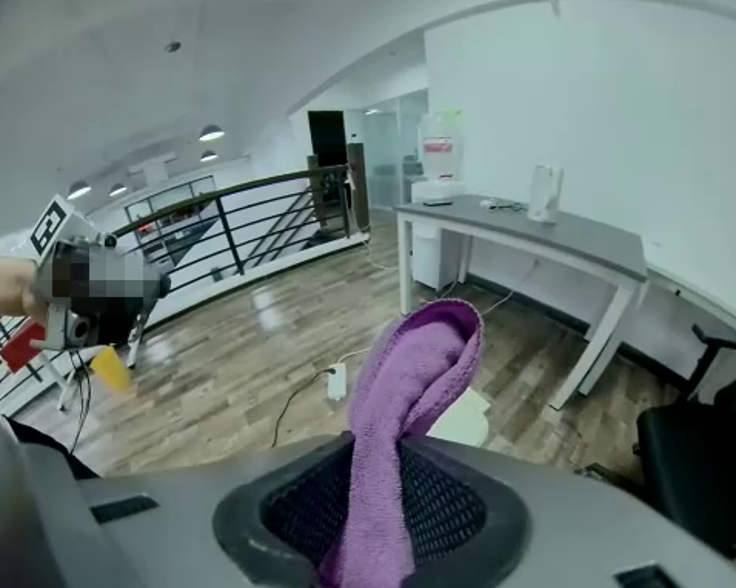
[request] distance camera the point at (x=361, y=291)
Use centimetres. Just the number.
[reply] 200.8
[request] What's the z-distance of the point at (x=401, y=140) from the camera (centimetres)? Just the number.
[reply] 330.9
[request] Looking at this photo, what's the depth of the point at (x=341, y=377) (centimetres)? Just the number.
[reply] 117.6
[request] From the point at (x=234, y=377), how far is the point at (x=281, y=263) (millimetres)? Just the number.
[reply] 1615
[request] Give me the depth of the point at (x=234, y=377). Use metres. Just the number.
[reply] 1.275
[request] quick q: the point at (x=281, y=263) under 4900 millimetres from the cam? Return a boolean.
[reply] True
